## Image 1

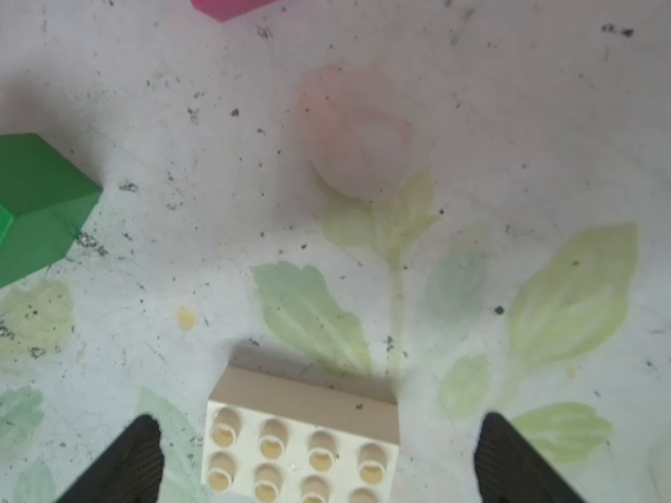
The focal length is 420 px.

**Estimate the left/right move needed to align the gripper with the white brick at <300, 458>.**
Left by 7 mm.

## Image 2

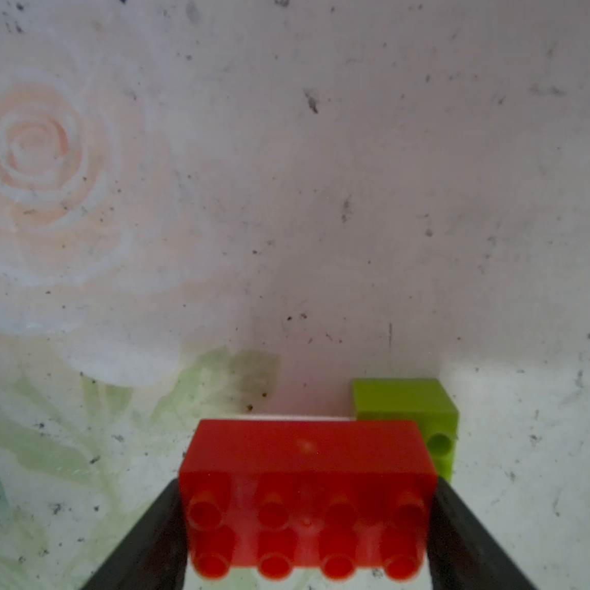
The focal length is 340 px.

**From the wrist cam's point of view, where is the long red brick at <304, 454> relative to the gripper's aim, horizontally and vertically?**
Left by 2 mm / up by 16 mm.

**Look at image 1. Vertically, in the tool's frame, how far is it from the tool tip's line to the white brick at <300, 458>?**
Down by 48 mm.

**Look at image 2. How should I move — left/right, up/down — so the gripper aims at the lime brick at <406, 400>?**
Right by 31 mm / up by 9 mm.

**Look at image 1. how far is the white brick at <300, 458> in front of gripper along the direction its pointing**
26 mm.

